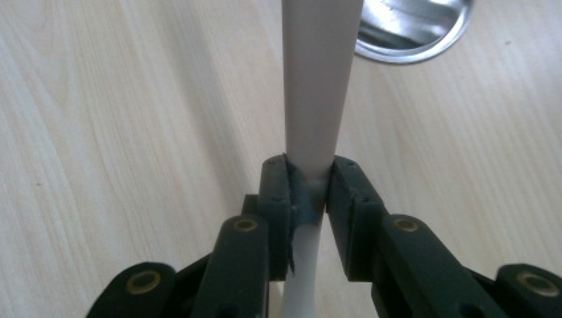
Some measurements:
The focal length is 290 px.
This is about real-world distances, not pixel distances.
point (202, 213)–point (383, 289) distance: 12.4cm
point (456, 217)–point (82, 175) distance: 24.0cm
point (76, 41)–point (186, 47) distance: 6.3cm
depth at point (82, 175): 16.3cm
